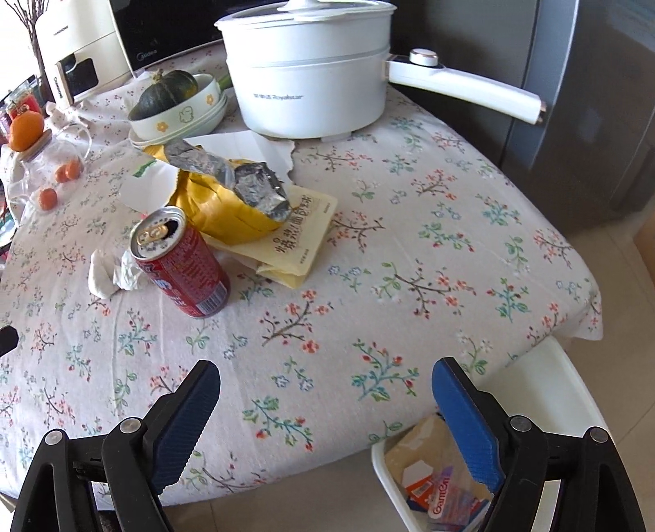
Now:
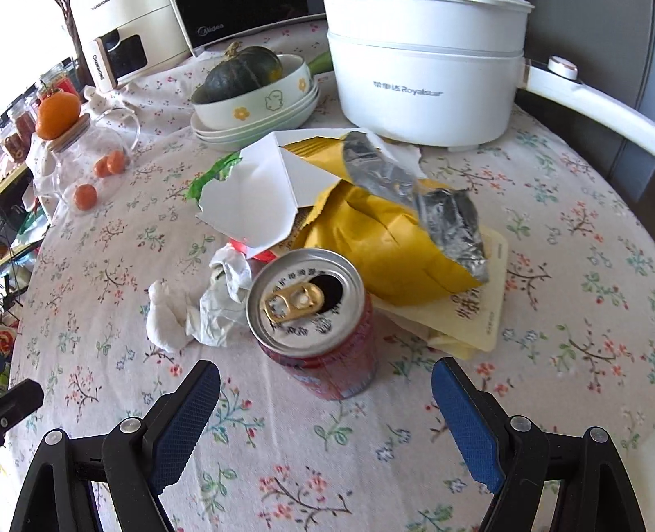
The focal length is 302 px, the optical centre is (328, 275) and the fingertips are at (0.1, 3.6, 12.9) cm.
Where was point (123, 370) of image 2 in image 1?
[72, 319]
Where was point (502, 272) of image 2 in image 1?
[324, 222]
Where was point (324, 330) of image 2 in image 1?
[164, 247]
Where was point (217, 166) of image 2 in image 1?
[141, 168]
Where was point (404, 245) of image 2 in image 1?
[224, 202]
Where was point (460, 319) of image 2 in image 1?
[277, 253]
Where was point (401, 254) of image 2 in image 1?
[223, 208]
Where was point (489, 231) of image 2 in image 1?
[321, 194]
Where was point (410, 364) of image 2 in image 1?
[252, 292]
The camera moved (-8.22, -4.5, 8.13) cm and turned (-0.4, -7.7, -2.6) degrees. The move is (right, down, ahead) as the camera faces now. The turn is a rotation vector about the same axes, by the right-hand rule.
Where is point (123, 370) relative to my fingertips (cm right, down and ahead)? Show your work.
Match in image 1: (72, 319)
Lens distortion: too large to triangulate
Depth by eye ≈ 20.0 cm
Right of the camera ≈ -17.1 cm
Down from the camera ≈ 8.0 cm
From the fingertips = (right, down, depth) - fingertips = (-17.1, 8.0, 20.0) - (0.1, 3.6, 12.9) = (-17.2, 4.4, 7.1) cm
Between the fingers? no
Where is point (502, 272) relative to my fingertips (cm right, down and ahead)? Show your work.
Match in image 1: (324, 222)
Lens distortion: too large to triangulate
Depth by eye ≈ 17.8 cm
Right of the camera ≈ 11.6 cm
Down from the camera ≈ -0.2 cm
From the fingertips = (right, down, depth) - fingertips = (11.6, -0.2, 17.8) - (0.1, 3.6, 12.9) = (11.5, -3.8, 4.9) cm
Between the fingers? no
